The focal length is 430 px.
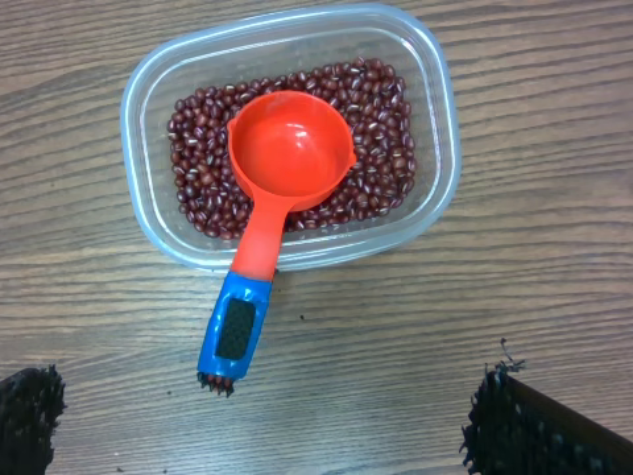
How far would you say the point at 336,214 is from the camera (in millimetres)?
247

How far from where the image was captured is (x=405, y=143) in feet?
0.781

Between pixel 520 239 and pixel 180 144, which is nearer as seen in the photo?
pixel 180 144

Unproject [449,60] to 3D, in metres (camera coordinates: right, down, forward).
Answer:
(0.082, -0.111, 0.278)

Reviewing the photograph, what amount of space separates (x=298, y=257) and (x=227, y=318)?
0.047m

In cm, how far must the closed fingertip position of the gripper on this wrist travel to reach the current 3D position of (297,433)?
21.2

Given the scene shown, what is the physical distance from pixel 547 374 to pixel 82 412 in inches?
12.14

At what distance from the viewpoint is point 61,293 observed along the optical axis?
27.3cm

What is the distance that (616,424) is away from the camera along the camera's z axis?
0.958ft

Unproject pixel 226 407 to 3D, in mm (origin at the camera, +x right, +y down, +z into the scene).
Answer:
(-60, 113, 281)

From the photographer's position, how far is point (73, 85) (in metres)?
0.268

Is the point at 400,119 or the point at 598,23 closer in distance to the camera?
the point at 400,119

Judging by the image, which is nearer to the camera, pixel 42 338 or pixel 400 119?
pixel 400 119

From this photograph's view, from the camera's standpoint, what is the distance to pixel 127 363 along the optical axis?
0.276m

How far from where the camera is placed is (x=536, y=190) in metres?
0.283

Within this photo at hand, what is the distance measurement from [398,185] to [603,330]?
0.553 ft

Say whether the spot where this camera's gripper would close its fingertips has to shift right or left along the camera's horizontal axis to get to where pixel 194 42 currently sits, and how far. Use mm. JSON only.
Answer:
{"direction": "left", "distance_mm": 48}

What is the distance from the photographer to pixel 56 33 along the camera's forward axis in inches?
10.48

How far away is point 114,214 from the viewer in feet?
0.893

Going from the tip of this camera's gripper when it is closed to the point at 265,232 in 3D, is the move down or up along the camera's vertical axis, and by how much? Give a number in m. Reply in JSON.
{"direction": "up", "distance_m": 0.037}

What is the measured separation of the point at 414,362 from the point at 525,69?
0.197 m

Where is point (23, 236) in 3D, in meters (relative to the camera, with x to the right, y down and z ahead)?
(-0.199, 0.000, 0.270)

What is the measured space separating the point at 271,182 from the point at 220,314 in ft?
0.257

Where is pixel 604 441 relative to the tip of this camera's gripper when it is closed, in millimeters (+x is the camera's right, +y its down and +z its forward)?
(54, -3, -24)

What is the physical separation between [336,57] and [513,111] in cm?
12.3
